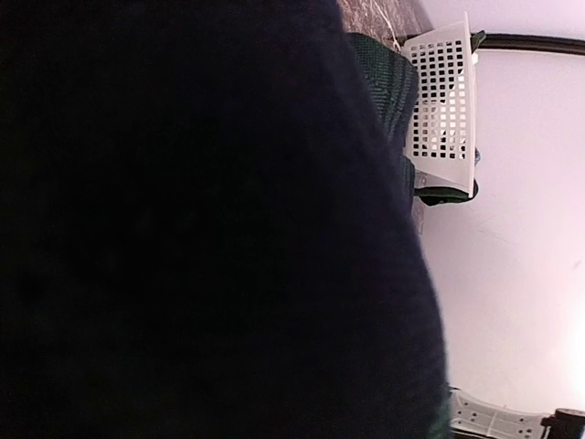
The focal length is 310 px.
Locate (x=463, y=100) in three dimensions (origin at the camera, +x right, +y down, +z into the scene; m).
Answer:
(0.232, -0.156, 0.340)

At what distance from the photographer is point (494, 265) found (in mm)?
617

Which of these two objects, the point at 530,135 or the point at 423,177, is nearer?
the point at 423,177

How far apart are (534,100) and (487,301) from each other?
1.611ft

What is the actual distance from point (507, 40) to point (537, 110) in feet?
0.59

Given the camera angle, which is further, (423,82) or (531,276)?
(531,276)

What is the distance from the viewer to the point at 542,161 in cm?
53.5

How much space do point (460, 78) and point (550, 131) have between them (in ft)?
1.37

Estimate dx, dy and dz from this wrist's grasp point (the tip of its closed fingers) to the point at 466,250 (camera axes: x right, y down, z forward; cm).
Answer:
(42.9, 1.5, 56.4)

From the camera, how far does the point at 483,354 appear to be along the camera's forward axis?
62.4cm

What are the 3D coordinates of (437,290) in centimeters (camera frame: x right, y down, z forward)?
(37.9, 17.2, 70.2)

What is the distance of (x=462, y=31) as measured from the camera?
31.8 cm

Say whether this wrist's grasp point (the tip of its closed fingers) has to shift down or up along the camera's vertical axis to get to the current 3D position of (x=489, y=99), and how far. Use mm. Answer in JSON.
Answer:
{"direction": "up", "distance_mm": 342}

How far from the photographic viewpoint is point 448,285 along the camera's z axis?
26.96 inches

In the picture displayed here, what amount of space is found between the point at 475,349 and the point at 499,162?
18.09 inches

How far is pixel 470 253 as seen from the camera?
0.65 metres

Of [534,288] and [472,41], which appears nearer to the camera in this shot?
[472,41]

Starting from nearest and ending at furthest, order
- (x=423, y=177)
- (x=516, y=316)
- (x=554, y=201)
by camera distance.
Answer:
(x=423, y=177)
(x=554, y=201)
(x=516, y=316)

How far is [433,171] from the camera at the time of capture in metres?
0.40

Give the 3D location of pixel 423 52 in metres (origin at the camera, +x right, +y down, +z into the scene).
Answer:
(0.197, -0.238, 0.371)

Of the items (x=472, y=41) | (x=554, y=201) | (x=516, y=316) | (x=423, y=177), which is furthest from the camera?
(x=516, y=316)

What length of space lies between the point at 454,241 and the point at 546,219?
0.773 ft

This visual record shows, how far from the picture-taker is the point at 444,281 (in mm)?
690

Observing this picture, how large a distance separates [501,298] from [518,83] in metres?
0.51

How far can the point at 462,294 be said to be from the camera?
663mm

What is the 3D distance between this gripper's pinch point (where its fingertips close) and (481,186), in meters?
0.72
